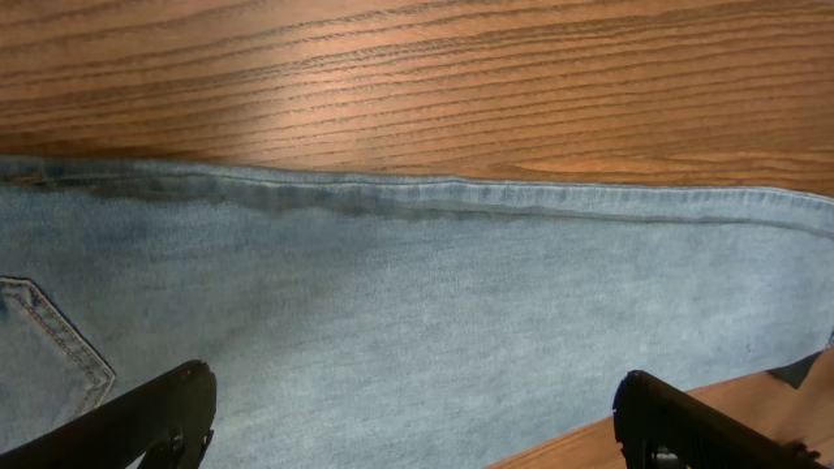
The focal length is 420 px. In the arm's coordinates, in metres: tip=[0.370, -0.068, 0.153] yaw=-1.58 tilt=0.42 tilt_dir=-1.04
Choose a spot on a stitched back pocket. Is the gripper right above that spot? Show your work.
Stitched back pocket: at (54, 340)
Going straight down, the gripper lands at: (314, 231)
Offset right in the picture ≈ -0.130 m
Offset up in the picture ≈ -0.046 m
Picture right, in the arm's axes = (cos(yaw), sin(yaw)) = (cos(-1.58), sin(-1.58)) = (-0.009, -1.000)
Picture up, in the arm's axes = (-sin(yaw), cos(yaw)) = (1.000, -0.009)
Move = offset right × picture right + offset up × picture up = -0.130 × (-0.009, -1.000) + (-0.046) × (1.000, -0.009) = (-0.045, 0.130) m
Goal = tip + move = (0.370, -0.068) + (-0.045, 0.130) = (0.325, 0.062) m
Length of the move = √((-0.045)² + 0.130²) = 0.138 m
Lined up (within 0.02 m)? 0.138 ≥ 0.02, so no
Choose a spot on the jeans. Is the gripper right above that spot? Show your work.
Jeans: at (417, 313)
Going straight down, the gripper lands at: (314, 231)
Offset right in the picture ≈ 0.064 m
Offset up in the picture ≈ -0.060 m
Picture right, in the arm's axes = (cos(yaw), sin(yaw)) = (cos(-1.58), sin(-1.58)) = (-0.009, -1.000)
Picture up, in the arm's axes = (-sin(yaw), cos(yaw)) = (1.000, -0.009)
Move = offset right × picture right + offset up × picture up = 0.064 × (-0.009, -1.000) + (-0.060) × (1.000, -0.009) = (-0.061, -0.063) m
Goal = tip + move = (0.370, -0.068) + (-0.061, -0.063) = (0.309, -0.131) m
Length of the move = √((-0.061)² + (-0.063)²) = 0.088 m
Lined up (within 0.02 m)? 0.088 ≥ 0.02, so no
